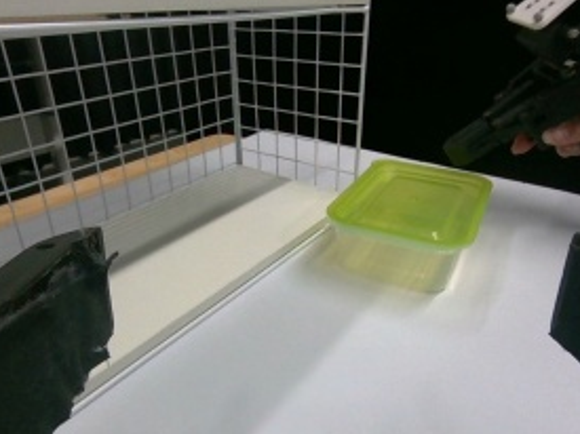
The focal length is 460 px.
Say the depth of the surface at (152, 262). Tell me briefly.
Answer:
About 352 millimetres from the camera.
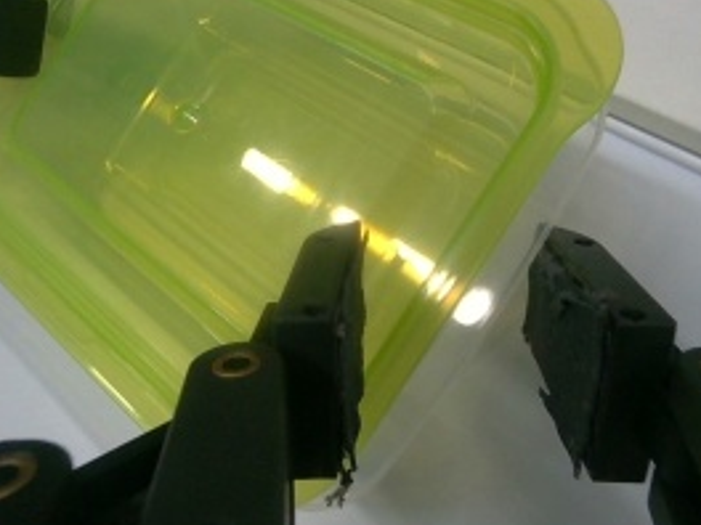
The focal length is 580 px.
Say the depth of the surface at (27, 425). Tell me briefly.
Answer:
About 167 millimetres from the camera.
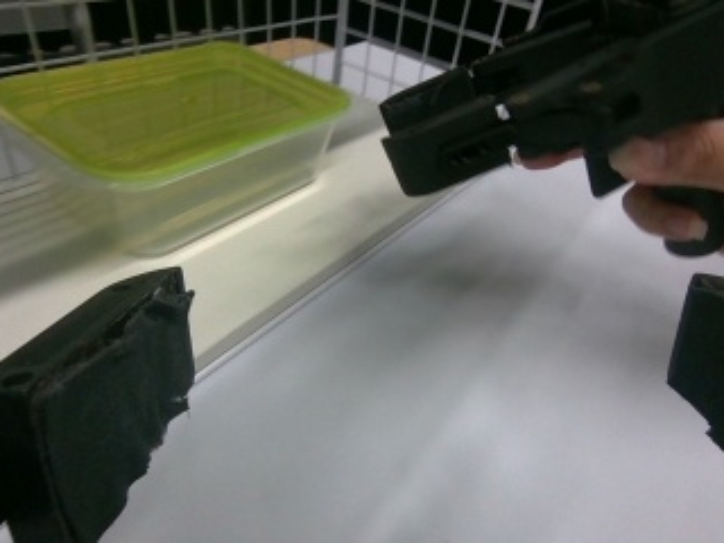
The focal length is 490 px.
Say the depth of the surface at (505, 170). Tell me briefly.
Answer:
About 377 millimetres from the camera.
